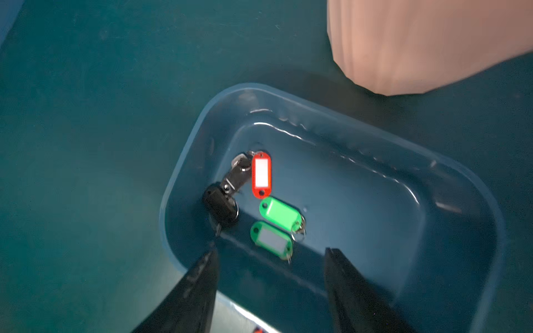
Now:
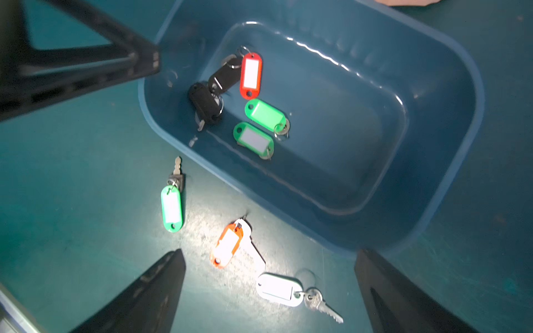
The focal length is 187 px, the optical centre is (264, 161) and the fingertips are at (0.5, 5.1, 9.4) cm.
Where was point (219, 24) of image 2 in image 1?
[228, 125]
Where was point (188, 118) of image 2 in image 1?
[204, 224]
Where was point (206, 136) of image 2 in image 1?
[224, 241]
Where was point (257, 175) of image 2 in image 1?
[278, 280]
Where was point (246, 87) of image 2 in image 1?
[258, 187]
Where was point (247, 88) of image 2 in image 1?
[259, 187]
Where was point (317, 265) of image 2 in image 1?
out of view
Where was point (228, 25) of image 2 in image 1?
[236, 125]
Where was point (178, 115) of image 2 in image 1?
[194, 224]
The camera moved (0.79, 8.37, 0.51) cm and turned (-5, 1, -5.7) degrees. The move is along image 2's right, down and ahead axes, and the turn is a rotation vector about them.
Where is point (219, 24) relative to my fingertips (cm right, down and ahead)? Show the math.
In image 1: (228, 125)
Lens distortion: small
With the camera's turn undone = (228, 125) rotated by (5, -1, 5.7) degrees = (228, 104)
Shift in y = 104 - 24 = 80 px
Pixels from centre = 104 - 161 = -57 px
Depth = (focal length · move down - pixels from centre · move ahead) / shift = (187 · 8.37 - (-57) · 0.51) / 80 = (1565.19 - (-29.07)) / 80 = 1594.26 / 80 = 19.9 cm
Right of the camera ≈ -4.9 cm
Down from the camera ≈ -13.6 cm
From the fingertips = (right, down, depth) - fingertips = (-4.9, -13.6, 19.9) - (0.5, 5.1, 9.4) = (-5.4, -18.7, 10.5) cm
Would closing now pinch that exact spot? no
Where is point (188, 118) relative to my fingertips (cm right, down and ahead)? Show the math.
In image 1: (204, 224)
Lens distortion: small, but non-square pixels can throw off triangulation
Depth by eye ≈ 20.4 cm
Right of the camera ≈ -8.4 cm
Down from the camera ≈ -4.4 cm
From the fingertips = (right, down, depth) - fingertips = (-8.4, -4.4, 20.4) - (0.5, 5.1, 9.4) = (-8.9, -9.5, 11.0) cm
Would closing now pinch that exact spot? no
